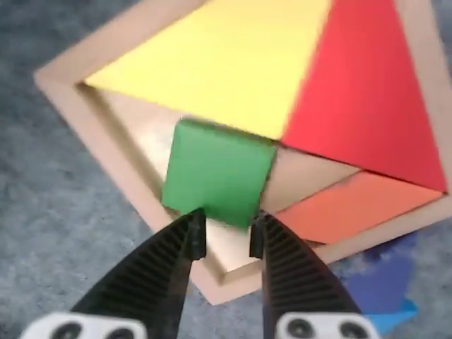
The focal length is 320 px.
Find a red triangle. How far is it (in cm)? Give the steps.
Position in the image: (359, 92)
Endpoints: (362, 168), (403, 32)
Size in pixels = √((403 − 362)² + (168 − 32)²) = 142 px
True size ≈ 4.7 cm
Distance from the camera = focal length × true size / size in pixels = 320 × 4.7 / 142 = 10.6 cm
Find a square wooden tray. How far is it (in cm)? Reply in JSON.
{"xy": [106, 140], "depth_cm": 11.5}
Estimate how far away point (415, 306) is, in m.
0.159
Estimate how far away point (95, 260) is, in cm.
14.7
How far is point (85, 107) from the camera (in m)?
0.110
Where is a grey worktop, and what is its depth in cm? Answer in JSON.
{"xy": [42, 212], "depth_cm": 13.5}
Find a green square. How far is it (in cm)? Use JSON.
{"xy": [215, 173], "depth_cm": 11.8}
